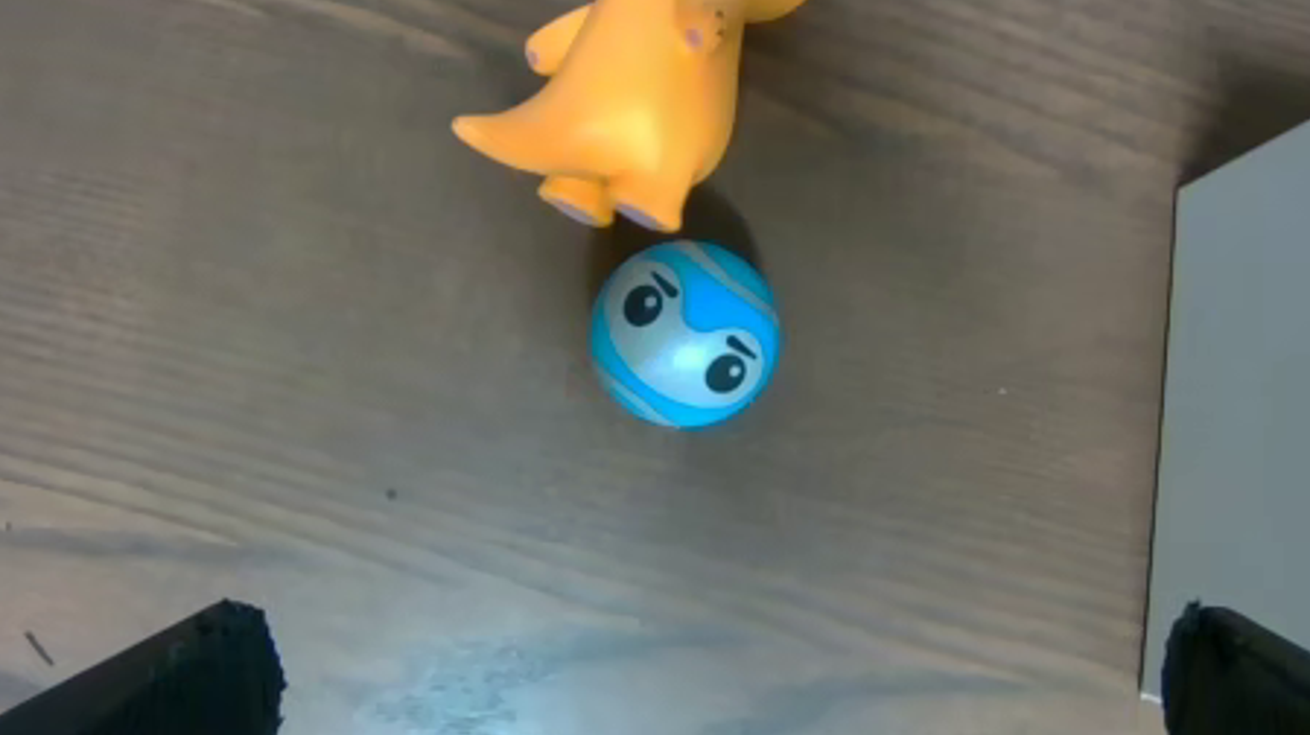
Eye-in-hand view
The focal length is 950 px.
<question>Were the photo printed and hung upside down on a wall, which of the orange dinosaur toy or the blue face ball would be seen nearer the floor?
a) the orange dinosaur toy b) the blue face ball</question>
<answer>a) the orange dinosaur toy</answer>
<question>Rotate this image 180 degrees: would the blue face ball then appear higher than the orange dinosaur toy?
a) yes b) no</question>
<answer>a) yes</answer>
